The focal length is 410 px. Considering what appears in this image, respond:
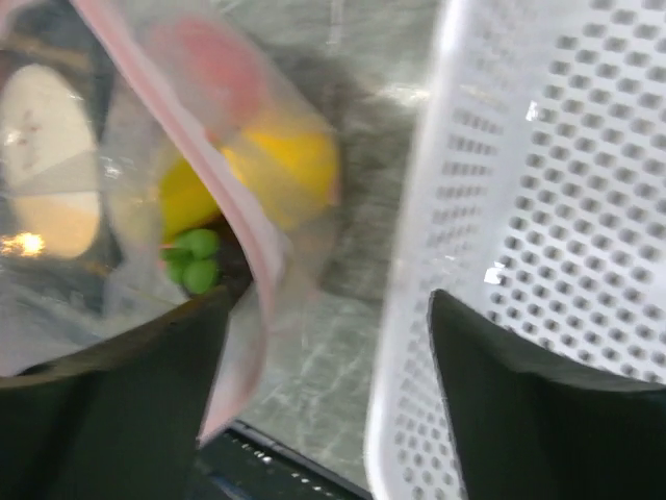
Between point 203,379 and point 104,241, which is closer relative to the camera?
point 203,379

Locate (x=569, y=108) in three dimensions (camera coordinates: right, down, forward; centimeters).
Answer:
(11.9, -7.2, 21.1)

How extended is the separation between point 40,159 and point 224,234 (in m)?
0.359

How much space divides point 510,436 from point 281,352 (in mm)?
299

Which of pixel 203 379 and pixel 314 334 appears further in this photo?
pixel 314 334

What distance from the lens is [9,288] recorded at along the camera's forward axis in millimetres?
604

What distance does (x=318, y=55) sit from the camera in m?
0.278

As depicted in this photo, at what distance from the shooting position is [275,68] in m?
0.296

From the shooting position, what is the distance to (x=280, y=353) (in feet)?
1.166

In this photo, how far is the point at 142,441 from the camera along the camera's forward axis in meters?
0.084

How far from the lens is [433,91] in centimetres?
16.3

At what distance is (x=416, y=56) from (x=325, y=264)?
155mm

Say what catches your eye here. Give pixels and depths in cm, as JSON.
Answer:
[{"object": "basket", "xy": [541, 156], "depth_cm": 22.2}]

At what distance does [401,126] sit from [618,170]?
0.123m

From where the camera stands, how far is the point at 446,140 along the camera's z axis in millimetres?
174

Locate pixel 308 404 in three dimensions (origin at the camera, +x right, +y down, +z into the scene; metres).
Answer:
(-0.028, 0.135, 0.352)

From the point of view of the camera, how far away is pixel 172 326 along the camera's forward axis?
0.103 metres

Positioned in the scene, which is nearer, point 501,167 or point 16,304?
point 501,167
